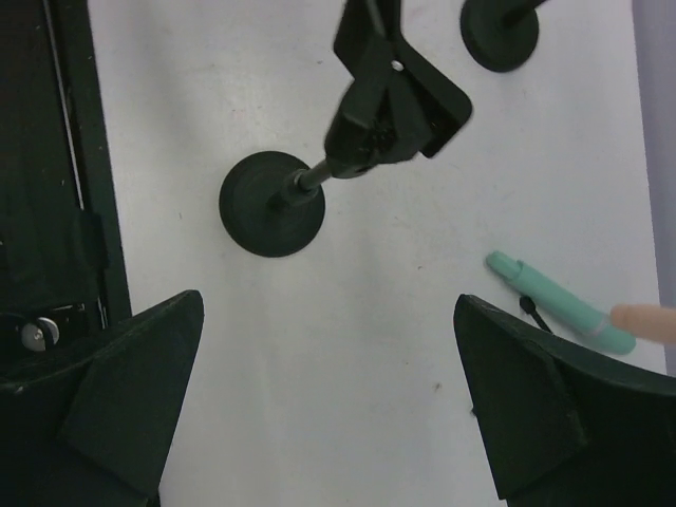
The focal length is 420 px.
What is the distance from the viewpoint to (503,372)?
0.349 feet

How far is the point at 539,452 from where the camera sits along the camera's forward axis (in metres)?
0.09

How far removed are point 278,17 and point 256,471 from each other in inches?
18.94

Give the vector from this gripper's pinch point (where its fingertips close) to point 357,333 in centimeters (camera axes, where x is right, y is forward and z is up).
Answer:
(2.7, 31.7, -7.2)

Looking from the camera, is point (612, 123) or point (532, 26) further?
point (612, 123)

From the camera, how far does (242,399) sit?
1.407ft

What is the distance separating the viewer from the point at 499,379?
11.0cm

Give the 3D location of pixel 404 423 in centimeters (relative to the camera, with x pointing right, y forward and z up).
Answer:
(7.9, 48.3, -19.9)

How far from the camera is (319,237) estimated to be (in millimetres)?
453

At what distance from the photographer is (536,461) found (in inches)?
3.54

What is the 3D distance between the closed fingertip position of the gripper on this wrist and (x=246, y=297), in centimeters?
29.7

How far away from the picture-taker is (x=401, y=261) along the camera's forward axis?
482mm

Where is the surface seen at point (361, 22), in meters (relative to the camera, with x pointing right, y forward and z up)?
(0.010, 0.156, 0.086)

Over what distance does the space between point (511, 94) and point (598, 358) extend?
20.52 inches

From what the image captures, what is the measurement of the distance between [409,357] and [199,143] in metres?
0.33

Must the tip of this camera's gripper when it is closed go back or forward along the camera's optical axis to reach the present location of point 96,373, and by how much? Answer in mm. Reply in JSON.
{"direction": "back", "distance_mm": 66}

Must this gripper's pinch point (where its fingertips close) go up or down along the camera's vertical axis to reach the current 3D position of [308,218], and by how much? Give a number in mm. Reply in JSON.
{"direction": "up", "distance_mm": 55}

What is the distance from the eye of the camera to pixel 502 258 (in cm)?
50.0

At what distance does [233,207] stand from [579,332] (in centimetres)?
45.7

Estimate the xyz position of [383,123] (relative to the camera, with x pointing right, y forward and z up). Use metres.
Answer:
(0.017, 0.146, 0.045)

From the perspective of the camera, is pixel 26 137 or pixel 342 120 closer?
pixel 342 120

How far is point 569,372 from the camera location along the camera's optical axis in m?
0.08

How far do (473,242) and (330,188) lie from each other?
193 mm

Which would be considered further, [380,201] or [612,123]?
[612,123]

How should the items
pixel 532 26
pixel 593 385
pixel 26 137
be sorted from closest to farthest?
pixel 593 385 → pixel 26 137 → pixel 532 26

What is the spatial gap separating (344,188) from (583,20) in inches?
16.67

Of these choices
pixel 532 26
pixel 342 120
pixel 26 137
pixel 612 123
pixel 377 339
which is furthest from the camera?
pixel 612 123
